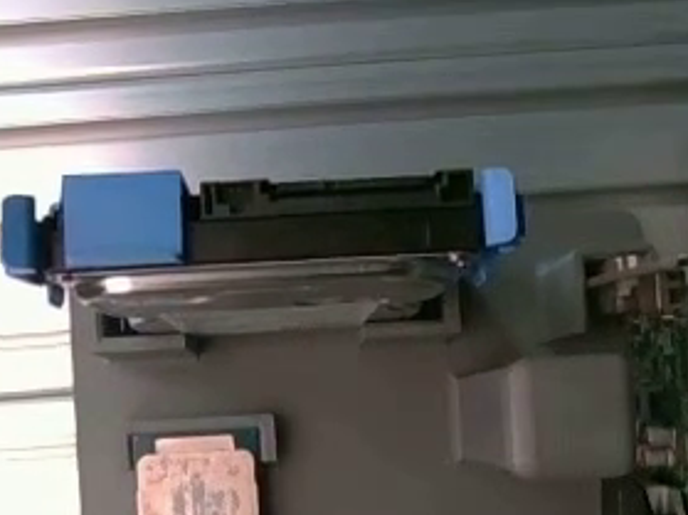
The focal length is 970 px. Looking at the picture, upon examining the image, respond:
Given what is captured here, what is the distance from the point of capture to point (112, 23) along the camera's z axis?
1.271ft

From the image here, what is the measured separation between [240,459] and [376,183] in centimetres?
15.4

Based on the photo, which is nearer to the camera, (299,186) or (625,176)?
(299,186)

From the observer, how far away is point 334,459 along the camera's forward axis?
1.165ft

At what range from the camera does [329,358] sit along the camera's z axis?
36.1 centimetres

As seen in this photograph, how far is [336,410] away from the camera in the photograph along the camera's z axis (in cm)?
35.8

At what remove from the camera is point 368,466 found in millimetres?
355

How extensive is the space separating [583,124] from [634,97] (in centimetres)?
2.3

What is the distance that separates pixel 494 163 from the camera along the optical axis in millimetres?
385

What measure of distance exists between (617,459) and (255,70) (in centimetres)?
22.3

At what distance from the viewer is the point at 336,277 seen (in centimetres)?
22.7

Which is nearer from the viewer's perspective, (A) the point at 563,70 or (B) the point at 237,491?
(B) the point at 237,491

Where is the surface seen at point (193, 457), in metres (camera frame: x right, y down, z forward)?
(-0.054, 0.072, 0.342)

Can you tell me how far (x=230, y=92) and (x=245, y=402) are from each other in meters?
0.12

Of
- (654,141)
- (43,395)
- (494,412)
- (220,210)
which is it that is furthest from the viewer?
(654,141)

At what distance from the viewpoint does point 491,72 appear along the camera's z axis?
390 millimetres

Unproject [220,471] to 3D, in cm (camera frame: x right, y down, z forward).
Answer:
(-4.4, 7.7, 34.1)

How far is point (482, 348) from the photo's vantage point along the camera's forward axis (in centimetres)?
36.4

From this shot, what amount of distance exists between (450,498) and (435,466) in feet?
0.04

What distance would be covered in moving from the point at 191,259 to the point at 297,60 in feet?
0.61

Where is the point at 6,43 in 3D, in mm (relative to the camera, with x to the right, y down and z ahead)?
(-130, -82, 385)

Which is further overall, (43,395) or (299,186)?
(43,395)

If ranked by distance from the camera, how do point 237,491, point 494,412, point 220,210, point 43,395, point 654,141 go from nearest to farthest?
1. point 220,210
2. point 494,412
3. point 237,491
4. point 43,395
5. point 654,141
